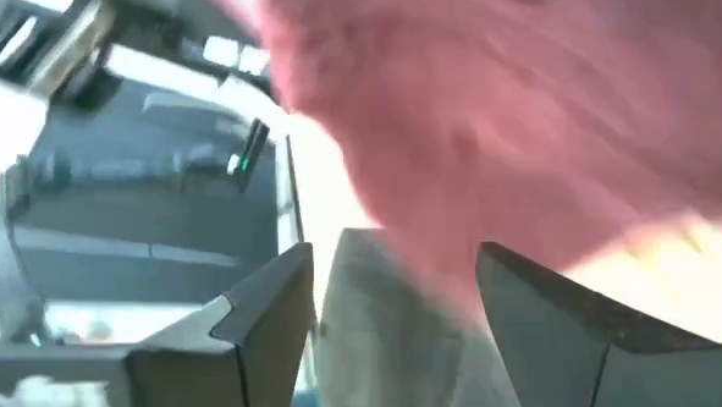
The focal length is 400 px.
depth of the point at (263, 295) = 74 millimeters
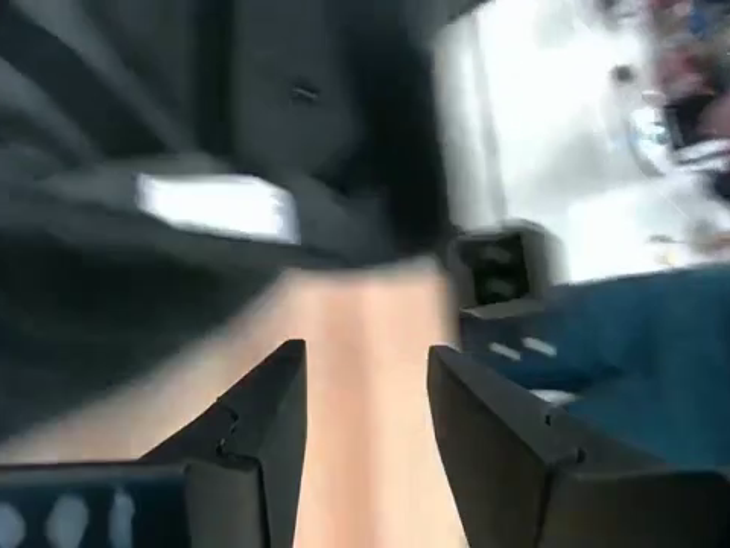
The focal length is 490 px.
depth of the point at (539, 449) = 65 millimeters
